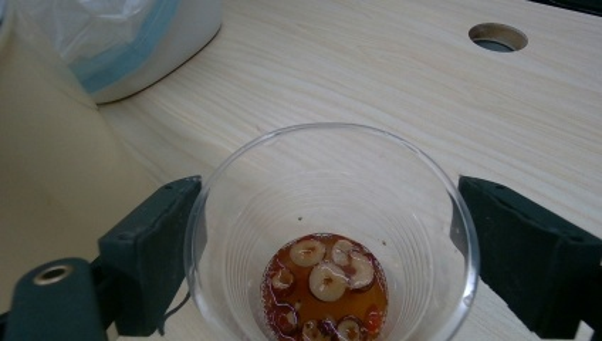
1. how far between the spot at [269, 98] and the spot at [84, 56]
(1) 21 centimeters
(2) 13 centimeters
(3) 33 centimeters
2
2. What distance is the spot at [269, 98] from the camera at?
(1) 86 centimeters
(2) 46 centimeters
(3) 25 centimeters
3
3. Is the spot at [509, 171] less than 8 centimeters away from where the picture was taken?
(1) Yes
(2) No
2
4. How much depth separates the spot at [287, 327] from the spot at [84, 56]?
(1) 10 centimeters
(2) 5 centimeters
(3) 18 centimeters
1
